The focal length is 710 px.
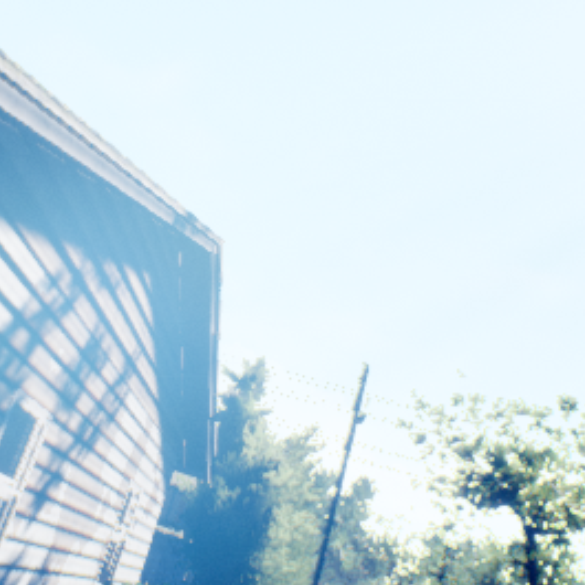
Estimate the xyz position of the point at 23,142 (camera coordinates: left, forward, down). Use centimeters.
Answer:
(195, 476, -108)

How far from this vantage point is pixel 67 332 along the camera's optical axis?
6.46m

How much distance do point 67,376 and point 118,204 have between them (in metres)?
1.80

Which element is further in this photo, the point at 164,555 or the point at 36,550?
the point at 164,555

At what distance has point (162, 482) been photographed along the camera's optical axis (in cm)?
1259

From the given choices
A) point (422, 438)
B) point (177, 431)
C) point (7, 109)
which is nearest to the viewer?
point (7, 109)

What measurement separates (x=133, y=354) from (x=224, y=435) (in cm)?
6972

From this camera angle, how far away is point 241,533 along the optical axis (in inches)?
668

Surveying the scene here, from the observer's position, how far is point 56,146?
4.25 meters

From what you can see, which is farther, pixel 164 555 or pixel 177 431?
pixel 164 555

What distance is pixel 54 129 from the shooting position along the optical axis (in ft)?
13.5

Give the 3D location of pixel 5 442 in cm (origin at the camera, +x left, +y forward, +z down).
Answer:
(571, 1326, 295)

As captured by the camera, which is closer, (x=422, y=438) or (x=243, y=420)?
(x=422, y=438)

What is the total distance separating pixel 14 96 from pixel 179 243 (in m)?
6.18

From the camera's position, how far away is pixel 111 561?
10684mm

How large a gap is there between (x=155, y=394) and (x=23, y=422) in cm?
453

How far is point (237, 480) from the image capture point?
18766mm

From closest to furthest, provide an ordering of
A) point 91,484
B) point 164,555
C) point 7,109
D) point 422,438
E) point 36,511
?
point 7,109, point 36,511, point 91,484, point 164,555, point 422,438

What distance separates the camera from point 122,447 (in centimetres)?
940

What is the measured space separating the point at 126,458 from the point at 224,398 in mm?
70197

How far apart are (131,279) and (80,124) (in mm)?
3868

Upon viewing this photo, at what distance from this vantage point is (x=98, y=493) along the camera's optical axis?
8805 mm

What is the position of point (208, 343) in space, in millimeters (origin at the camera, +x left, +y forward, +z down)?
(1398, 11014, 777)
